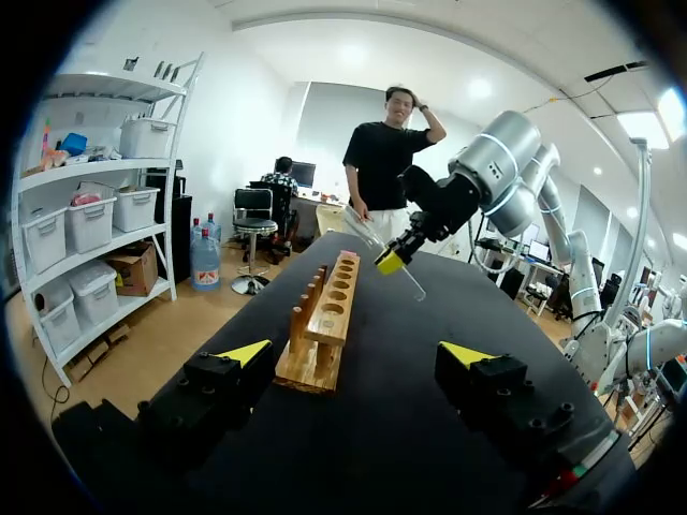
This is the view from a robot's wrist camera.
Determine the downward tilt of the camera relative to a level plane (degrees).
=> 17
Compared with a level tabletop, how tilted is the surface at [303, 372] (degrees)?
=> 1
